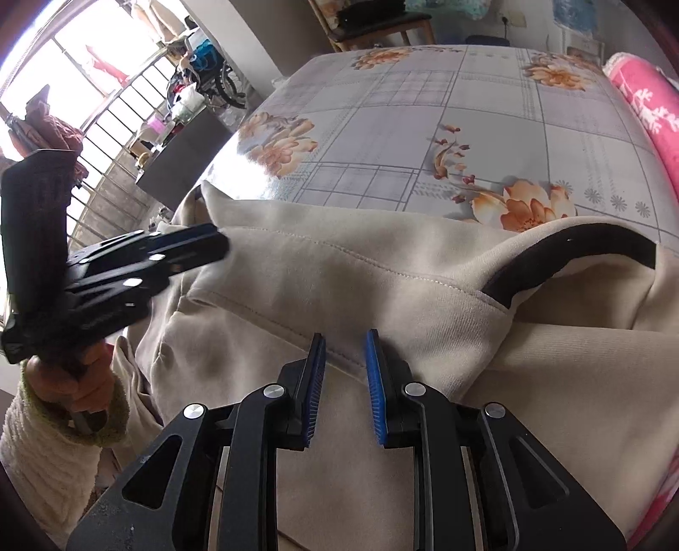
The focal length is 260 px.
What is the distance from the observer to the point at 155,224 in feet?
4.372

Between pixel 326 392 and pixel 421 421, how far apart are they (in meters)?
0.074

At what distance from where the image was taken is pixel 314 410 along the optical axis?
0.081 metres

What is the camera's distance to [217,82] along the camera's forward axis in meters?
1.263

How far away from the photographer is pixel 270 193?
23.8 cm

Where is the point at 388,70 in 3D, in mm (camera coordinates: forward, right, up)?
(278, 59, 292)

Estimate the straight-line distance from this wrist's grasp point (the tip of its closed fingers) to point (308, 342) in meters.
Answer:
0.023

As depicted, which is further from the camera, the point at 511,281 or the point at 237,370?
the point at 237,370

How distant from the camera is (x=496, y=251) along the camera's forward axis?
0.314ft

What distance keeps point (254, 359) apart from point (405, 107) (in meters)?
0.267

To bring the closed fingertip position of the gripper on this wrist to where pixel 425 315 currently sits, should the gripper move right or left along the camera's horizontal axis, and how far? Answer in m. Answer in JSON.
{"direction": "right", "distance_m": 0.032}

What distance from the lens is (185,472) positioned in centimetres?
3.9

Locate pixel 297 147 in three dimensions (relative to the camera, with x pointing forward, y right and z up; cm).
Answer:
(25.8, -5.4, 14.4)

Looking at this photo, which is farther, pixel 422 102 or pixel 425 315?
pixel 422 102

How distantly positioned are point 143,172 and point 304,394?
147.5cm

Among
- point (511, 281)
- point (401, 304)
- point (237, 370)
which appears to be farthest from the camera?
point (237, 370)

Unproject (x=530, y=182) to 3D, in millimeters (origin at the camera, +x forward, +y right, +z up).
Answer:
(142, 131, 68)

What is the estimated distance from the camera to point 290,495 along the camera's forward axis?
0.331 ft

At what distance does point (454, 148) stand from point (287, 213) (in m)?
0.140

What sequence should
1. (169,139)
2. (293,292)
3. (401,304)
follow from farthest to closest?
(169,139) → (293,292) → (401,304)

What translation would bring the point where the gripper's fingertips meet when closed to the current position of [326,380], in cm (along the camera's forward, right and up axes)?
(0.2, -1.2, -1.8)

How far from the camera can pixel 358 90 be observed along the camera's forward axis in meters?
0.272

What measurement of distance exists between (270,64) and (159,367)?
5.092ft

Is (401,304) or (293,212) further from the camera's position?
(293,212)

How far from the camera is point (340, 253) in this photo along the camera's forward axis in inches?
5.03

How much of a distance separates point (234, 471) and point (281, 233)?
12.8cm

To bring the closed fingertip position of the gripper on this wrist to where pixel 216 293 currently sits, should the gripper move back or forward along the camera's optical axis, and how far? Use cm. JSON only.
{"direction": "forward", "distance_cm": 2.8}
